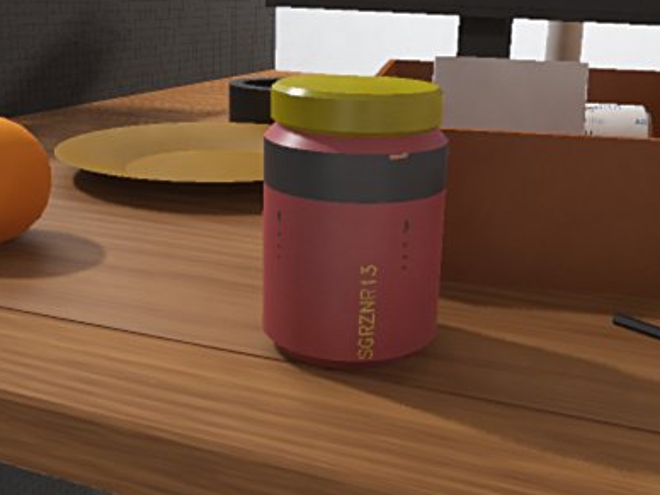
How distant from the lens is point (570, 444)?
0.889 feet

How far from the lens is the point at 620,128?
0.618m

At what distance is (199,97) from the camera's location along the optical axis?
3.360 ft

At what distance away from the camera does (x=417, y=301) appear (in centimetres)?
31.3

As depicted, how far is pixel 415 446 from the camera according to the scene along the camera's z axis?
0.268m

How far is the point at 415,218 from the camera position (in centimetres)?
30.1

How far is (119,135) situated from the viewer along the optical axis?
2.218ft

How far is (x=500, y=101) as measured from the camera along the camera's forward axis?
0.539m

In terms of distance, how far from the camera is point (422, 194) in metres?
0.300
